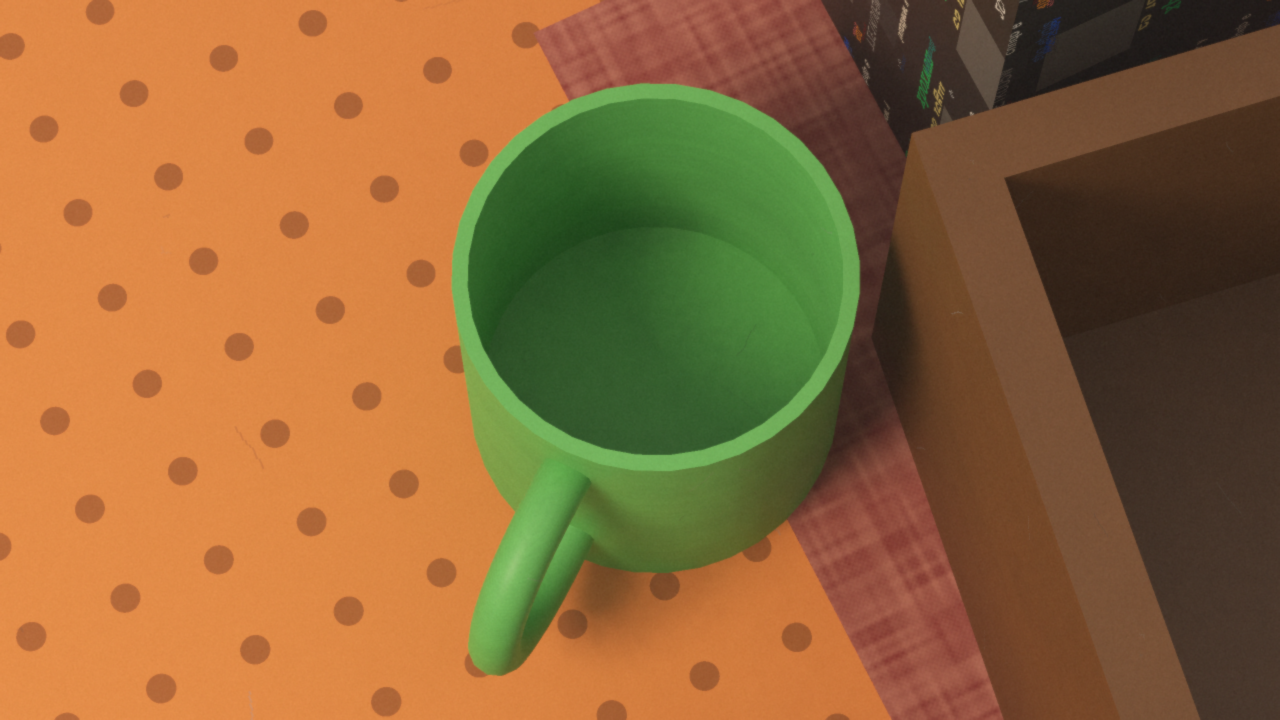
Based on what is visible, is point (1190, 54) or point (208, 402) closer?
point (1190, 54)

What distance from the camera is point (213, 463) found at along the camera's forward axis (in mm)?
761

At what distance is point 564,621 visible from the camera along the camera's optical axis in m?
0.75

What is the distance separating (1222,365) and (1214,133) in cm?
10.8

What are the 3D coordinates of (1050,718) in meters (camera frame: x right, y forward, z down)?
(0.076, 0.690, 0.066)

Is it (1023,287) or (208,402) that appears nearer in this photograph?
(1023,287)

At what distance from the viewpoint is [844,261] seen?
2.267 ft

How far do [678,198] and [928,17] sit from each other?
0.07m

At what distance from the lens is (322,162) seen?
78.0 cm

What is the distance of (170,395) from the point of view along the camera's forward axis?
30.12 inches

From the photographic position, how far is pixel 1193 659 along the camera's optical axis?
29.35 inches

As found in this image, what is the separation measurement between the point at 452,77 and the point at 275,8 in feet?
0.13

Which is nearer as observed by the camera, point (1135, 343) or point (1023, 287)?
point (1023, 287)

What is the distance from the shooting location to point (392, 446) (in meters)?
0.76

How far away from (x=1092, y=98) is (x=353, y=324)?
18.4cm

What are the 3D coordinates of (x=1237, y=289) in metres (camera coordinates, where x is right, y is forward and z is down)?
(0.123, 0.768, -0.015)

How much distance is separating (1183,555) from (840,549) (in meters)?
0.07

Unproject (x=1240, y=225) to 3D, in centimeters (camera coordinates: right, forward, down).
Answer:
(11.7, 72.6, -2.6)

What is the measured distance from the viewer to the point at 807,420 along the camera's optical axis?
694 mm

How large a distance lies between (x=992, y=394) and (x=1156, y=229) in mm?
77

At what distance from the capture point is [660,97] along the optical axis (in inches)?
27.58
